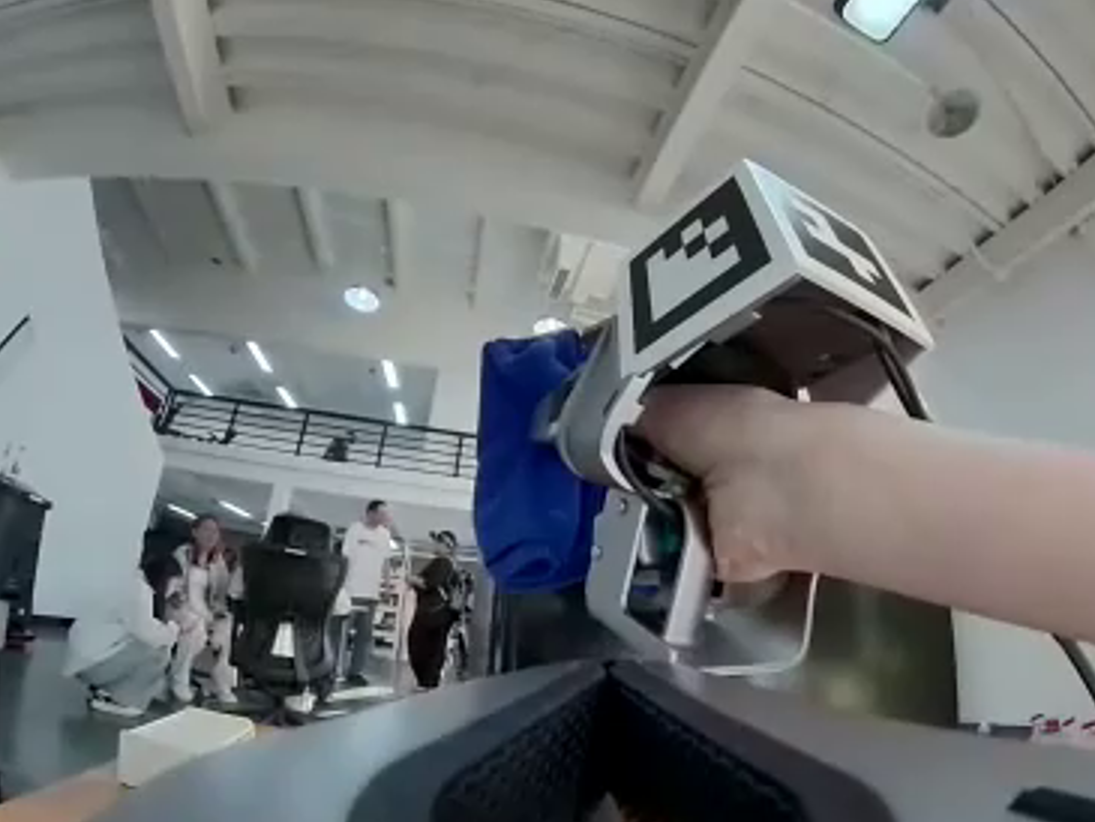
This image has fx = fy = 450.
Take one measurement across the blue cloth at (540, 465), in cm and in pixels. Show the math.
Real size ~ 14.1 cm
Opposite edges: (540, 337), (540, 589)
Size in the image = 589 - 337 = 252 px
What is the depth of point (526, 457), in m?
0.245
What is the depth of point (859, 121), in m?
1.552
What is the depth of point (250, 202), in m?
3.465
